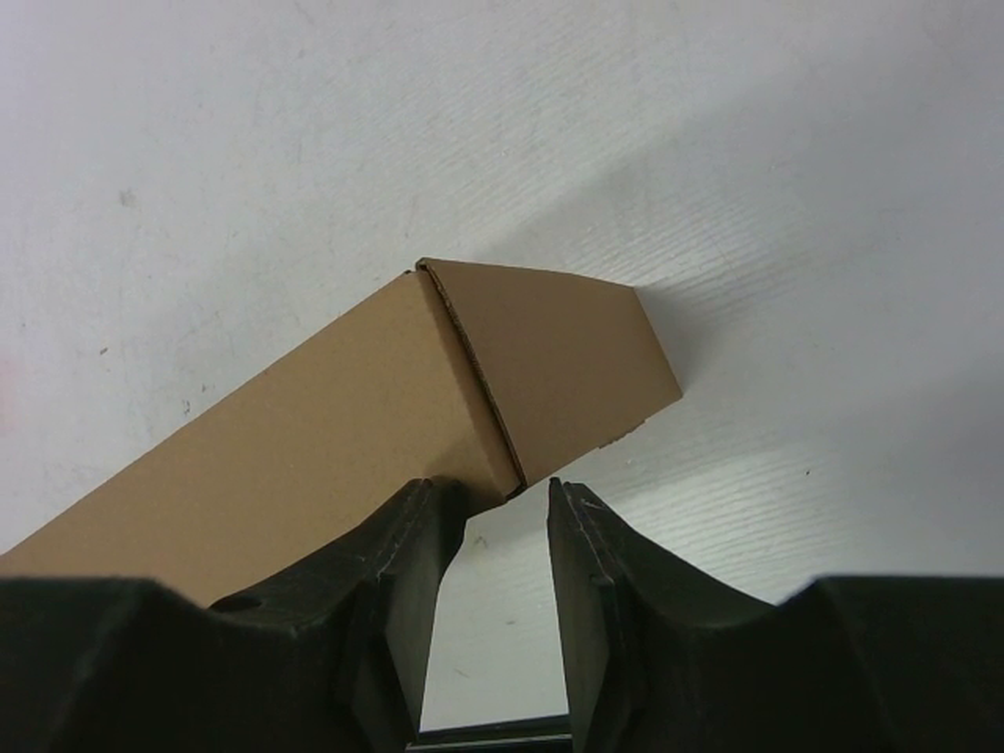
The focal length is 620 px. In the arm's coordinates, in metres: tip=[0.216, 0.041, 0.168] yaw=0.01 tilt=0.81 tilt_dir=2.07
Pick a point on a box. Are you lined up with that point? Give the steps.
Box: at (314, 455)
Spot straight below the gripper: (486, 452)
Offset right in the image ~ -0.051 m
Offset up in the image ~ -0.006 m
Image right, in the arm's axes = (cos(yaw), sin(yaw)) = (cos(0.01), sin(0.01)) = (1.000, 0.010)
Image up, in the arm's axes = (-sin(yaw), cos(yaw)) = (-0.010, 1.000)
Move = offset right * image right + offset up * image up = -0.051 * (1.000, 0.010) + (-0.006) * (-0.010, 1.000) = (-0.051, -0.007) m
Goal = tip + move = (0.216, 0.041) + (-0.051, -0.007) = (0.165, 0.034) m
Distance to move = sqrt((-0.051)**2 + (-0.007)**2) = 0.051 m
Lined up (within 0.02 m)? 0.051 >= 0.02, so no
